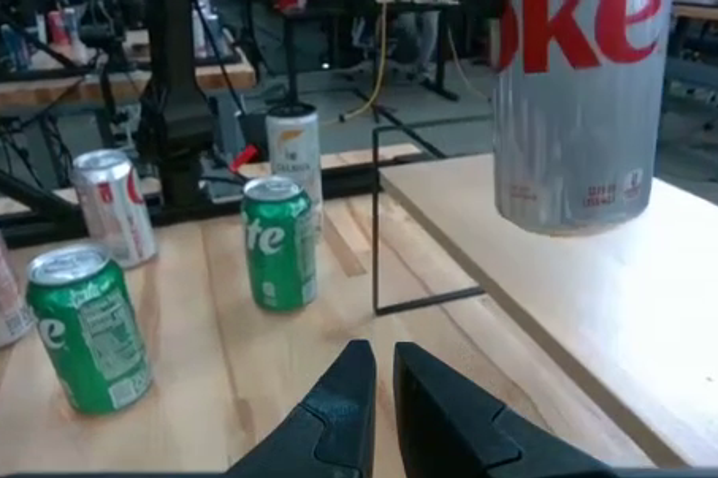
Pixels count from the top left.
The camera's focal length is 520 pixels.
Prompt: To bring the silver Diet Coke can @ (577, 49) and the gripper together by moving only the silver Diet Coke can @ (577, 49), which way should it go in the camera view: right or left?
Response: left

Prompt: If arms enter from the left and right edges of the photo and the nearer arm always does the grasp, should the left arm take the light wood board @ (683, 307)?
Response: no

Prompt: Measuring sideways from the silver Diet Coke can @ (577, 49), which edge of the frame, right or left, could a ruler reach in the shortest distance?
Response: right

